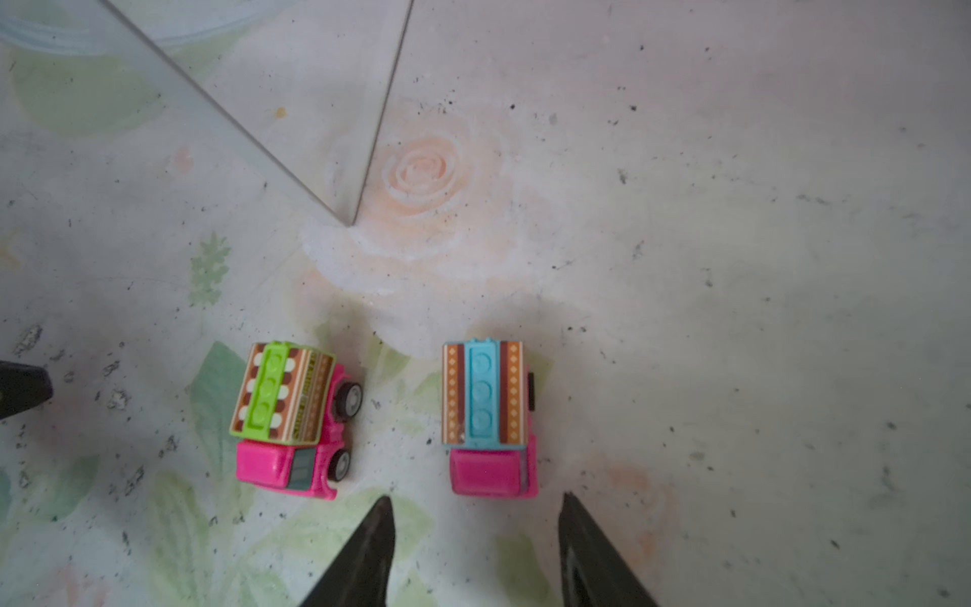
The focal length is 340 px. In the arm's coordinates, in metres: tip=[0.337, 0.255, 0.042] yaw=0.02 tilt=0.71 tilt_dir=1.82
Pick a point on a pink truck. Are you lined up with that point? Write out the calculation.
Pink truck: at (487, 378)
Where the gripper would land if lowered straight down: (476, 509)
Offset right in the picture ≈ 0.005 m
Offset up in the picture ≈ 0.034 m
Picture right, in the arm's axes = (cos(yaw), sin(yaw)) = (cos(0.02), sin(0.02)) = (1.000, 0.020)
Picture up, in the arm's axes = (-sin(yaw), cos(yaw)) = (-0.020, 1.000)
Move = offset right × picture right + offset up × picture up = 0.005 × (1.000, 0.020) + 0.034 × (-0.020, 1.000) = (0.004, 0.034) m
New position = tip + move = (0.337, 0.255) + (0.004, 0.034) = (0.341, 0.289) m
Distance to move = √(0.004² + 0.034²) = 0.034 m
Lined up (within 0.02 m)? 0.034 ≥ 0.02, so no
